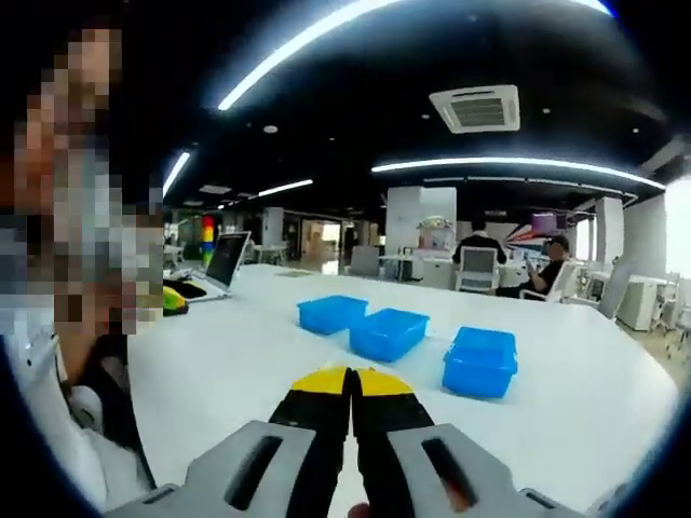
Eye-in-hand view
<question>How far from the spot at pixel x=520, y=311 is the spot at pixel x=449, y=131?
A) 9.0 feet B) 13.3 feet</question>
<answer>A</answer>
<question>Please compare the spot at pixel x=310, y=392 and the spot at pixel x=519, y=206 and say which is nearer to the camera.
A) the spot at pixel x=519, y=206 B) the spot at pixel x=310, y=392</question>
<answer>B</answer>
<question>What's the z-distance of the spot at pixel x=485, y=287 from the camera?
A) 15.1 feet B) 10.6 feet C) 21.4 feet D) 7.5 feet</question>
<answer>D</answer>
